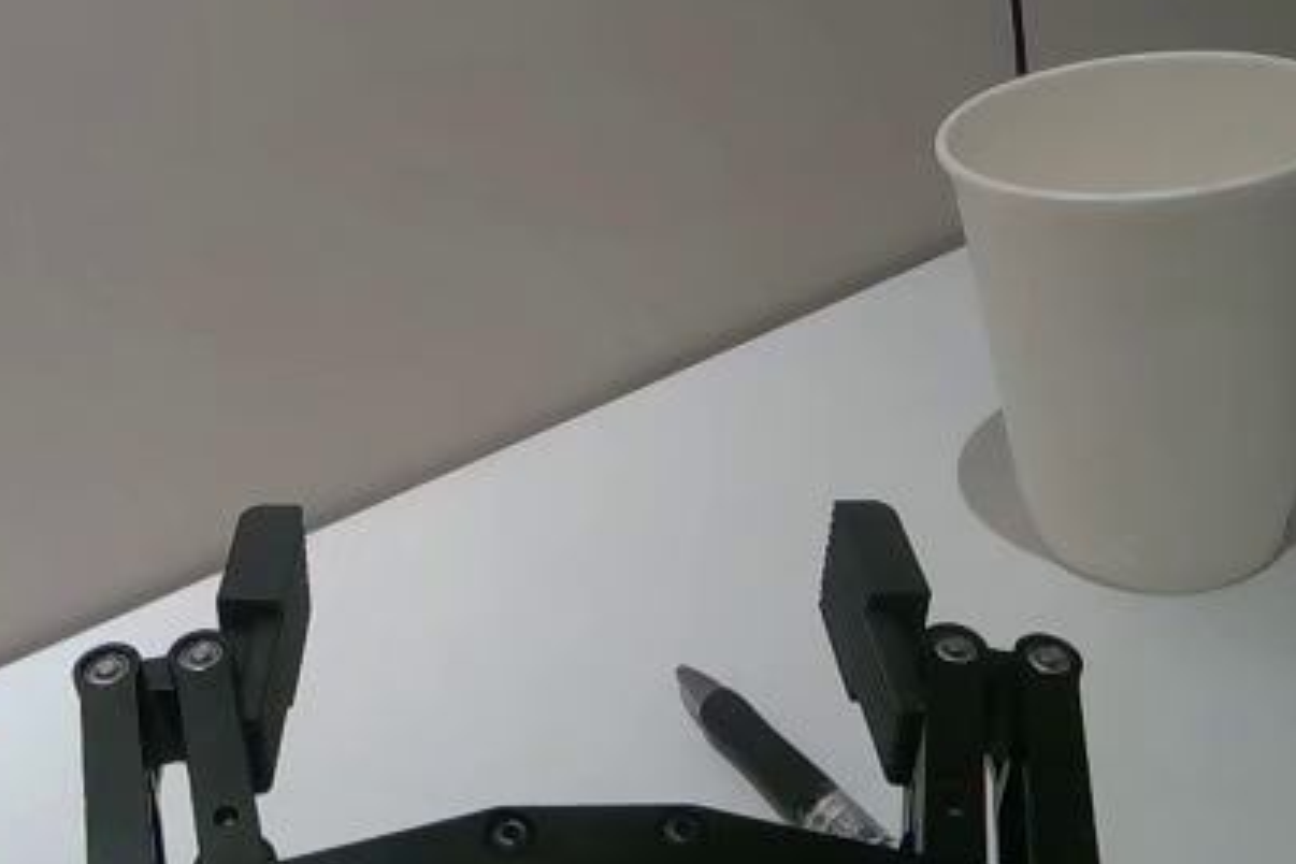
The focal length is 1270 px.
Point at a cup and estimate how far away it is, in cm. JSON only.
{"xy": [1158, 314], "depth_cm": 26.6}
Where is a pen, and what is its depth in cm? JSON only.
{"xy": [781, 762], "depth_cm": 27.8}
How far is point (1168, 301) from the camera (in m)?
0.26
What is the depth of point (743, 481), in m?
0.39
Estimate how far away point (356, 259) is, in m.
0.41
